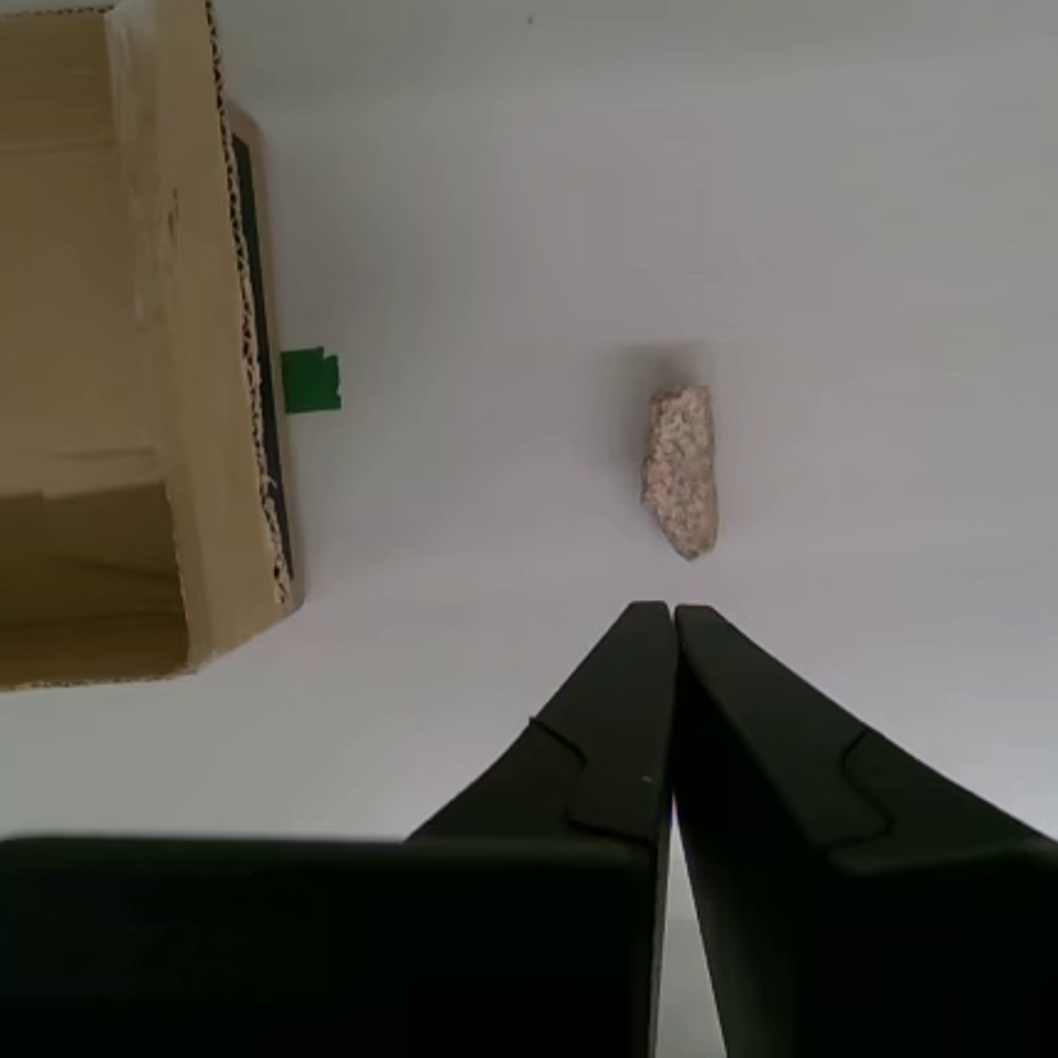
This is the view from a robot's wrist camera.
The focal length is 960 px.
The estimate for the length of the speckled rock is 65 mm.
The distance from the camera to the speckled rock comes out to 359 mm.
